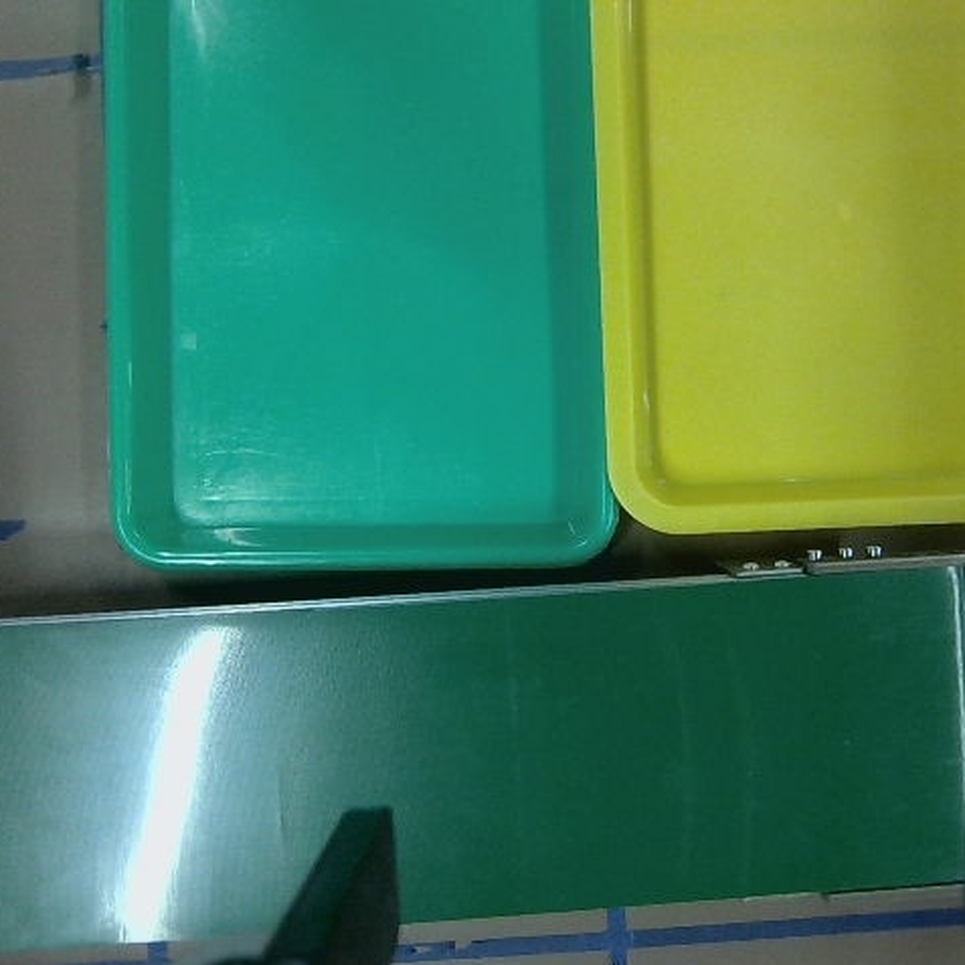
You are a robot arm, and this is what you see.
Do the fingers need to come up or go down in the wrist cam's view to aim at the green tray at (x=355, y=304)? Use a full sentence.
From the wrist cam's viewpoint, getting the tool on the green tray at (x=355, y=304) means going up.

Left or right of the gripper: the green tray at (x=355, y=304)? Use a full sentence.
To reach the green tray at (x=355, y=304), the hand has to go left.

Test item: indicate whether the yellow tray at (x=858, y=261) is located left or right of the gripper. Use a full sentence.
From the hand's current position, the yellow tray at (x=858, y=261) is to the right.

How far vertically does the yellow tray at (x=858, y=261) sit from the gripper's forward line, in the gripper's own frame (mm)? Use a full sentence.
In the tool frame, the up-or-down offset from the tool line to the yellow tray at (x=858, y=261) is 147 mm up.

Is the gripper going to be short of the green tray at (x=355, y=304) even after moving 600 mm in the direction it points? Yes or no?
no

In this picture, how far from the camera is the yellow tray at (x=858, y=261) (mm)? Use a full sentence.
Along the camera's viewing axis, the yellow tray at (x=858, y=261) is 505 mm out.

